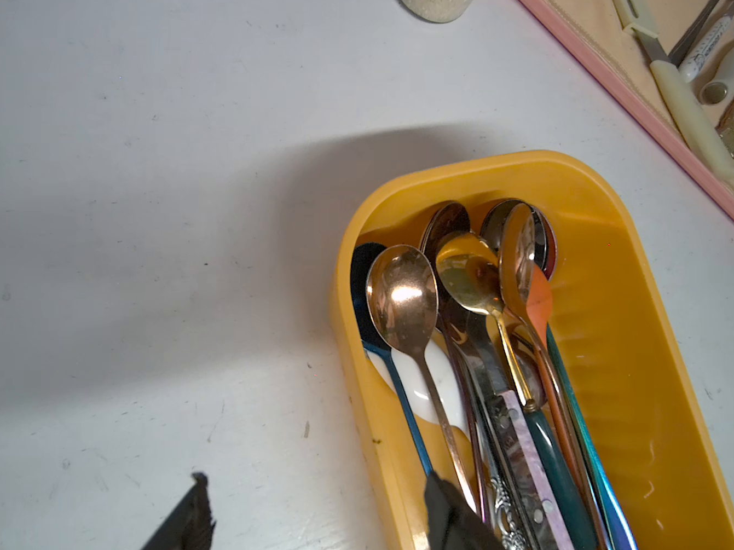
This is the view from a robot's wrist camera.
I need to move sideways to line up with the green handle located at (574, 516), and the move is 13.9 cm right.
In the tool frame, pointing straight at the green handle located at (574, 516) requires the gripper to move down.
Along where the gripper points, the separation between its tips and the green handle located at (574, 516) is 6.4 cm.
